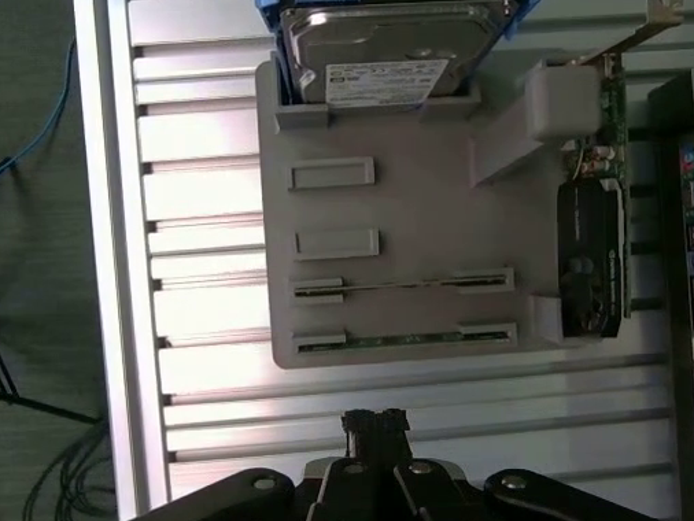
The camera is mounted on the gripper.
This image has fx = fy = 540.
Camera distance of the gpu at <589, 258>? Roughly 0.310 m.
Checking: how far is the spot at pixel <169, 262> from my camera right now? Roughly 0.368 m.
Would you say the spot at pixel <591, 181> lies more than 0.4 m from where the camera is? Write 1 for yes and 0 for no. 0
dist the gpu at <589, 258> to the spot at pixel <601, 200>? Roughly 0.035 m.
